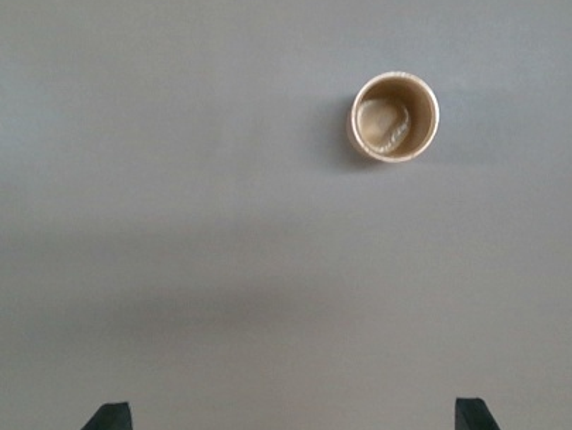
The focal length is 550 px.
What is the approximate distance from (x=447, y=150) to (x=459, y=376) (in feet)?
0.902

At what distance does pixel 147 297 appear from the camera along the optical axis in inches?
26.21

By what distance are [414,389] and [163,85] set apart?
46.7cm

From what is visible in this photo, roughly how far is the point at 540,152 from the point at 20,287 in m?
0.633

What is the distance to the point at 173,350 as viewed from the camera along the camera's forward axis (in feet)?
2.205

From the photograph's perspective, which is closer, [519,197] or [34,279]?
[519,197]

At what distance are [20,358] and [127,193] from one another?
24.4cm

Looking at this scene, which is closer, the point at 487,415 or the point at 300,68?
the point at 487,415

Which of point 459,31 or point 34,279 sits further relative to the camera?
point 34,279

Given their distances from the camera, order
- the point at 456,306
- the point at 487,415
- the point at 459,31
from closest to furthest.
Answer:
the point at 487,415 < the point at 459,31 < the point at 456,306

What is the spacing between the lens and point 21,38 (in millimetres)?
636

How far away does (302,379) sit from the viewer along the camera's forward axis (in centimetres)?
66.6

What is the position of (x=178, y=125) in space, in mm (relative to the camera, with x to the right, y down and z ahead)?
(-122, -103, 637)

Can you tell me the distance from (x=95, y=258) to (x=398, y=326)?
1.211ft

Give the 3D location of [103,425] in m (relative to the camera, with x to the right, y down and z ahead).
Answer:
(-0.045, 0.052, 0.139)

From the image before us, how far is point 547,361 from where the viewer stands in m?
0.642

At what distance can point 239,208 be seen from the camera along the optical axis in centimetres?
64.4

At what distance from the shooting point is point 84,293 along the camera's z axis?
0.670m

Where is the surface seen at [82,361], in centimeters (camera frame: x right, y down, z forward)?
(-24.4, 17.7, 68.1)

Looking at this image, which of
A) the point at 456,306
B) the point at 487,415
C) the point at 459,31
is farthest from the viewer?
the point at 456,306

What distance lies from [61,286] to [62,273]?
0.016 m

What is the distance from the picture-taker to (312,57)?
0.616m

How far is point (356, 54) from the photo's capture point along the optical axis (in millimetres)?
612
